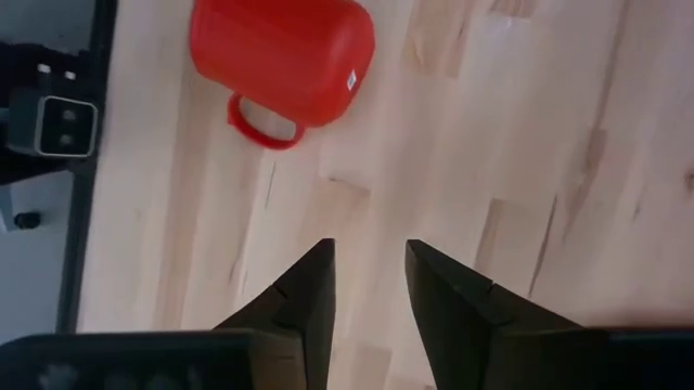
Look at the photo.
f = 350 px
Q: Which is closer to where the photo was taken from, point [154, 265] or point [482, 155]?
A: Point [482, 155].
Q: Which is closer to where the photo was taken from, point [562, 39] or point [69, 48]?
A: Point [562, 39].
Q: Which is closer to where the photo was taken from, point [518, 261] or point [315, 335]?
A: Point [315, 335].
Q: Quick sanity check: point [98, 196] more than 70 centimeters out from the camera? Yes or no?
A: No.
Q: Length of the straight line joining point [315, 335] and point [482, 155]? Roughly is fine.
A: 23 centimeters.
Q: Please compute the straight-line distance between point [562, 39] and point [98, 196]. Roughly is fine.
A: 39 centimeters.
